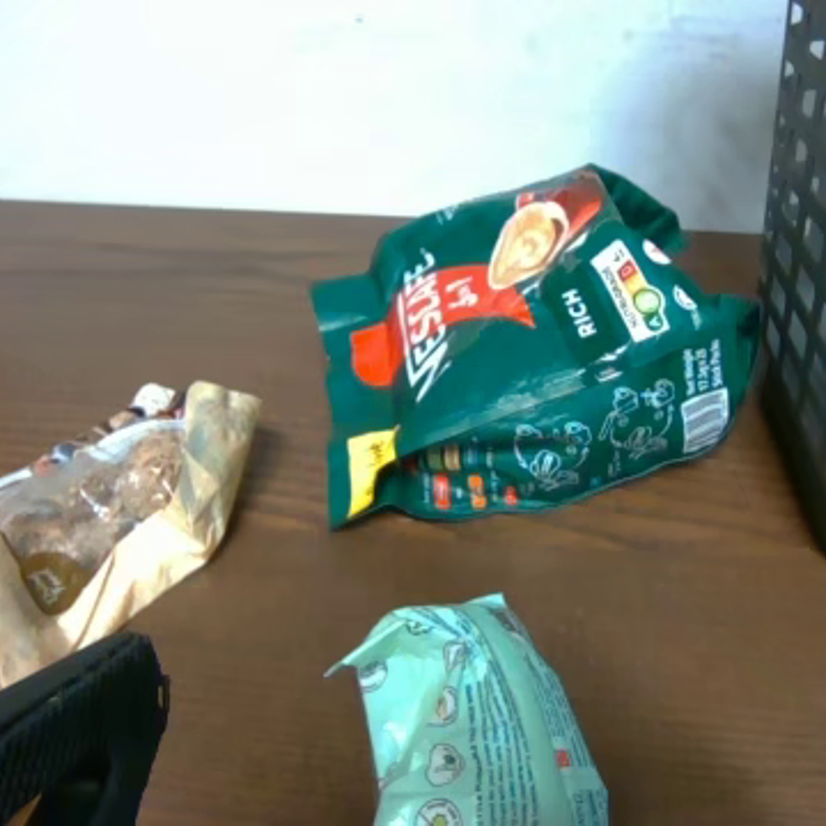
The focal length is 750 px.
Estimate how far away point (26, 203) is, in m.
0.621
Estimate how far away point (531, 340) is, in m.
0.317
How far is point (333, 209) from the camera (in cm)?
61.7
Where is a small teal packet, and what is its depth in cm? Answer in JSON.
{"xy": [482, 760], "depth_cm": 20.1}
